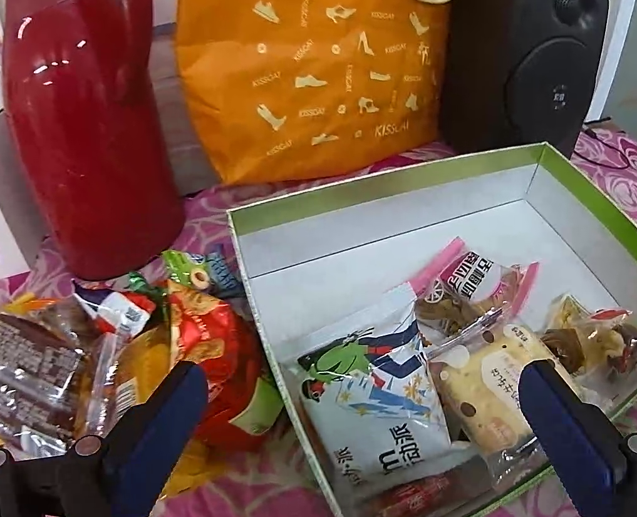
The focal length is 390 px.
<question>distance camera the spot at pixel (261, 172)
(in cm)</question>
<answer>31.3 cm</answer>
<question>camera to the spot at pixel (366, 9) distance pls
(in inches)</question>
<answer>10.8 in</answer>
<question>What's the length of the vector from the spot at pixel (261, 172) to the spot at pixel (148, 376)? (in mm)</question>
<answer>189 mm</answer>
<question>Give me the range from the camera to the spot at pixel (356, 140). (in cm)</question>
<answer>34.6 cm</answer>
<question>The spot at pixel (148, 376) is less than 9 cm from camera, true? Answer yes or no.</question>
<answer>No</answer>
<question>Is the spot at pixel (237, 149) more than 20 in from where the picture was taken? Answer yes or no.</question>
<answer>No</answer>
